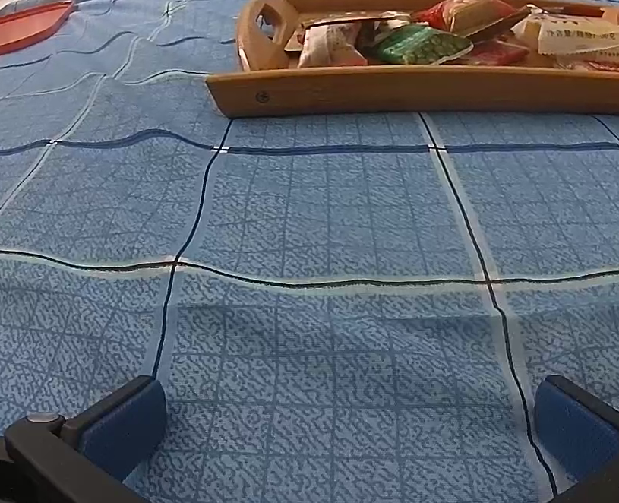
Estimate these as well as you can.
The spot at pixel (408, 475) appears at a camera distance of 0.131 m.
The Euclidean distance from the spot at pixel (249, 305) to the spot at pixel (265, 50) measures 0.226 m.
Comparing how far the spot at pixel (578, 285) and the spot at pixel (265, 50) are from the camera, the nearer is the spot at pixel (578, 285).
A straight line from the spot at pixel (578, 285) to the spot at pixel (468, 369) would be 0.058 m long.
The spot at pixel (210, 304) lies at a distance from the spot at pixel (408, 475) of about 0.087 m.
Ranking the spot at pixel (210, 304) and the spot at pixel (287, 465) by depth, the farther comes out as the spot at pixel (210, 304).
